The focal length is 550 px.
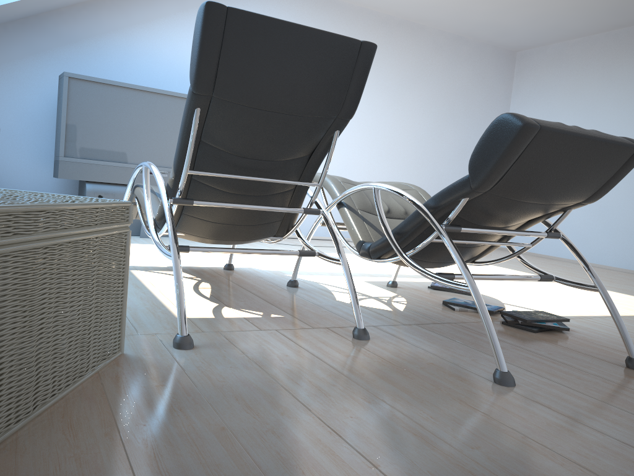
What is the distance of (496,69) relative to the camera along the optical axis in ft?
26.2

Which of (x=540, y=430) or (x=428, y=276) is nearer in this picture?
(x=540, y=430)

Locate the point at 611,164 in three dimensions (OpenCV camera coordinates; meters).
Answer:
(1.20, -0.30, 2.23)

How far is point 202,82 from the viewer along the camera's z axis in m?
2.07

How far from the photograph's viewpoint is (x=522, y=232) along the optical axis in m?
2.48

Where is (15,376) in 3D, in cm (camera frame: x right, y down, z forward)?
(-67, 31, 122)

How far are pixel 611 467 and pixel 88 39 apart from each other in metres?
5.67

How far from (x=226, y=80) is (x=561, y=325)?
6.82 feet

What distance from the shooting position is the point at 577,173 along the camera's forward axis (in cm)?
220

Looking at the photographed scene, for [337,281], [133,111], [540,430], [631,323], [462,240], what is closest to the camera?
[540,430]

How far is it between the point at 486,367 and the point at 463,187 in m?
0.70

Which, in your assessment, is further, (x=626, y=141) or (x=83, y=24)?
(x=83, y=24)

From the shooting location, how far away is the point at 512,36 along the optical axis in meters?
7.42

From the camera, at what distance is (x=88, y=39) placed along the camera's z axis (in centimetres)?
545

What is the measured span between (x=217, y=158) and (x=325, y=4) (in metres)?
4.93

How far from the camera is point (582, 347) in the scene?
8.40ft

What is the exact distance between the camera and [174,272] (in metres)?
2.08

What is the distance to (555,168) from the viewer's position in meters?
2.13

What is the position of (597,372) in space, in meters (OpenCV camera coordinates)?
(1.11, 0.53, 2.17)

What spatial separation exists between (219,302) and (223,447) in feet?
5.09

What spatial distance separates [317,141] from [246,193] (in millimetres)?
407

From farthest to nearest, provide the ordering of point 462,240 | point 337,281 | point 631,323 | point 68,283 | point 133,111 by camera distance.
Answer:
point 133,111, point 337,281, point 631,323, point 462,240, point 68,283

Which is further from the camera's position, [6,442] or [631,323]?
[631,323]
